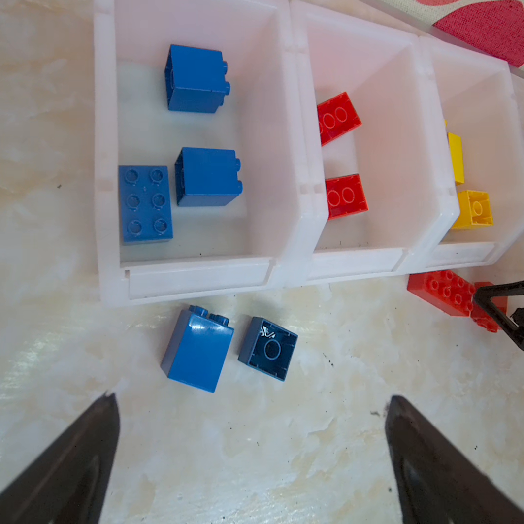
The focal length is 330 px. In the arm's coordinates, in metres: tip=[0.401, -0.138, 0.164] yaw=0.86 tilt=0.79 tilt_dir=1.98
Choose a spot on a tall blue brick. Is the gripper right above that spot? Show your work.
Tall blue brick: at (204, 168)
Where the gripper would land: (175, 354)
Error right in the picture ≈ 0.013 m
Error up in the picture ≈ 0.112 m
Picture right, in the arm's axes = (cos(yaw), sin(yaw)) = (cos(0.86), sin(0.86)) = (0.652, 0.758)
Picture up, in the arm's axes = (-sin(yaw), cos(yaw)) = (-0.758, 0.652)
Move = error right × picture right + error up × picture up = 0.013 × (0.652, 0.758) + 0.112 × (-0.758, 0.652) = (-0.076, 0.083) m
Target = tip + move = (0.401, -0.138) + (-0.076, 0.083) = (0.325, -0.055) m
Distance to move = √((-0.076)² + 0.083²) = 0.113 m
Lined up (within 0.02 m)? 0.113 ≥ 0.02, so no
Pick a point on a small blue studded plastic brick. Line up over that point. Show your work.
Small blue studded plastic brick: at (270, 343)
Where the gripper would land: (175, 354)
Error right in the picture ≈ 0.071 m
Error up in the picture ≈ 0.002 m
Picture right, in the arm's axes = (cos(yaw), sin(yaw)) = (cos(0.86), sin(0.86)) = (0.652, 0.758)
Picture up, in the arm's axes = (-sin(yaw), cos(yaw)) = (-0.758, 0.652)
Move = error right × picture right + error up × picture up = 0.071 × (0.652, 0.758) + 0.002 × (-0.758, 0.652) = (0.045, 0.055) m
Target = tip + move = (0.401, -0.138) + (0.045, 0.055) = (0.446, -0.083) m
Distance to move = √(0.045² + 0.055²) = 0.071 m
Lined up before moving (within 0.02 m)? 0.071 ≥ 0.02, so no
